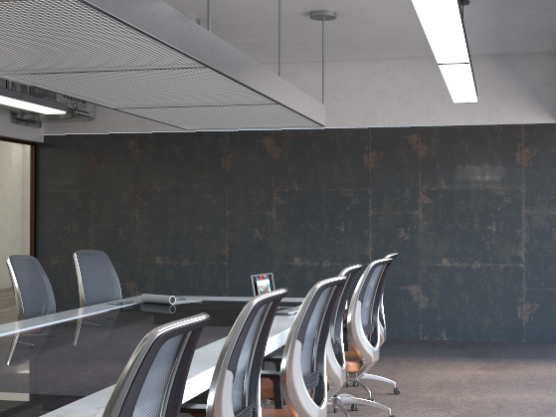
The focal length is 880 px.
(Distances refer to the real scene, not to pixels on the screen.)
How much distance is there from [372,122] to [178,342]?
8.19 metres

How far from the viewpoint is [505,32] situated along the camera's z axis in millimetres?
8953

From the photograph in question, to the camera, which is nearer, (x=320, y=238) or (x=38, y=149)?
(x=320, y=238)

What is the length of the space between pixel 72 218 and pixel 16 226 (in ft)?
2.28

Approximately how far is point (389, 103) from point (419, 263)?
195cm

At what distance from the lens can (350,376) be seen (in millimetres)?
6119

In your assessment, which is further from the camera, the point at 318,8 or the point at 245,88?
the point at 318,8

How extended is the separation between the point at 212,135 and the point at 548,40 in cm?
421

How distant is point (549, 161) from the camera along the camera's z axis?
1007cm

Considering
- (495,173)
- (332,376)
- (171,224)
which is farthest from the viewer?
(171,224)

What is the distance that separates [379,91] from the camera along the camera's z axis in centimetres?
1057

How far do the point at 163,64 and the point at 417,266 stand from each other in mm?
6051

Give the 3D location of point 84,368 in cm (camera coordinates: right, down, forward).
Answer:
(-89, 74, 412)

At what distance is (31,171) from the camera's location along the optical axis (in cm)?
1160

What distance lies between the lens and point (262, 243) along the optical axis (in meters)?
10.9

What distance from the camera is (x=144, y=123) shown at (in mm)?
11316

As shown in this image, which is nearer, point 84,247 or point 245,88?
point 245,88

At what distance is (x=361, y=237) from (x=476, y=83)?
228cm

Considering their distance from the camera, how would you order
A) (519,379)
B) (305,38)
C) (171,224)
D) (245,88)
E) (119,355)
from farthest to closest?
(171,224) > (305,38) > (519,379) > (245,88) > (119,355)

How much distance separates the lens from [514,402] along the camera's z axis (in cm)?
680

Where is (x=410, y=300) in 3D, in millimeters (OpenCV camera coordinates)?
(1578, 1090, 10451)

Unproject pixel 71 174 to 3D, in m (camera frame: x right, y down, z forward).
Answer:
(-2.67, -0.44, 11.56)

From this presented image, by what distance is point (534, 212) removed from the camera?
33.1 ft
